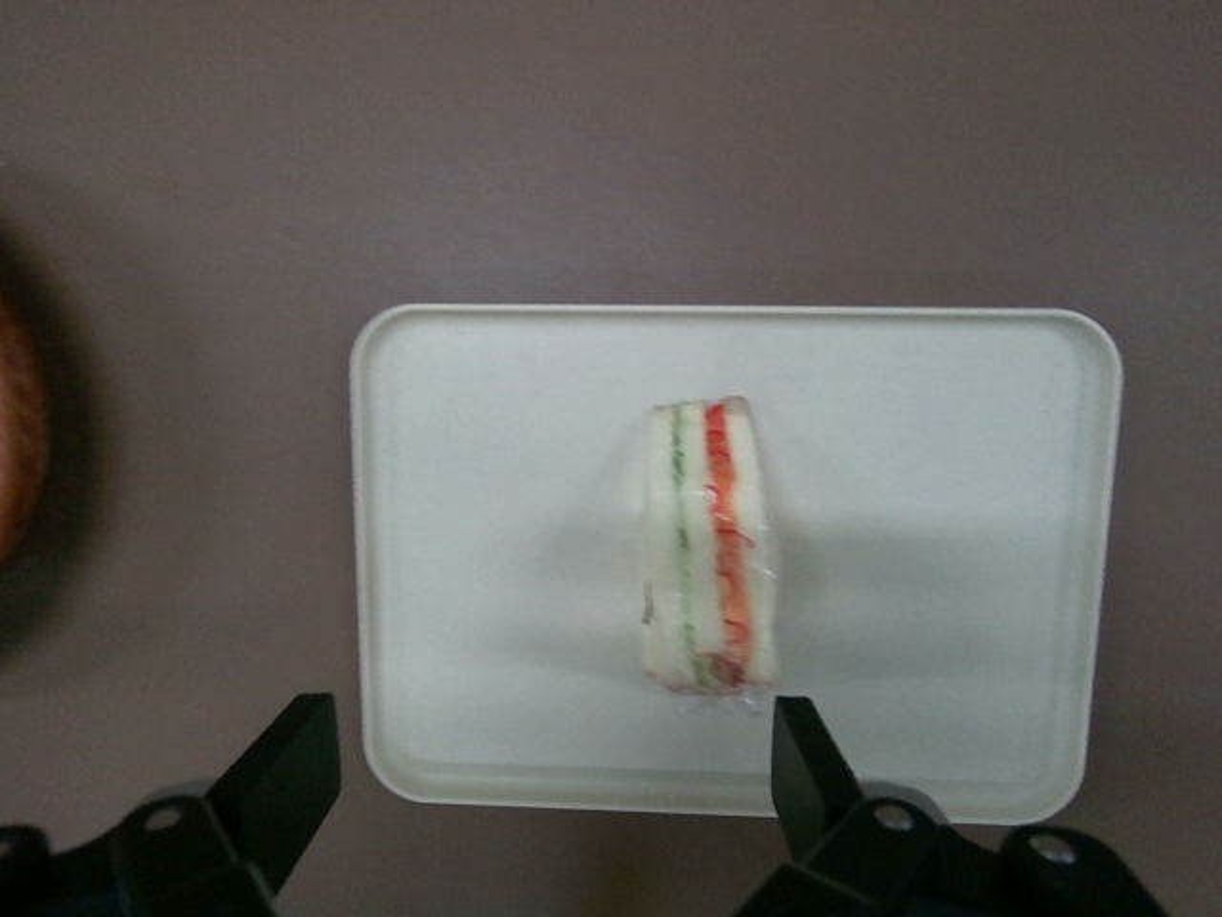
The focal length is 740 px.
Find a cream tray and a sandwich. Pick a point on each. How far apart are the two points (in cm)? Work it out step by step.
Cream tray: pixel (917, 497), depth ≈ 37.4 cm
Sandwich: pixel (711, 545), depth ≈ 31.7 cm
Difference in the image plane ≈ 11.3 cm
Depth difference = 37.4 − 31.7 = 5.7 cm
Distance = √(difference in the image plane² + depth difference²) = √(11.3² + 5.7²) = 12.7 cm
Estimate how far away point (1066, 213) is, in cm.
35.5
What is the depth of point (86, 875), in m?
0.099
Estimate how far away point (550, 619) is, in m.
0.393
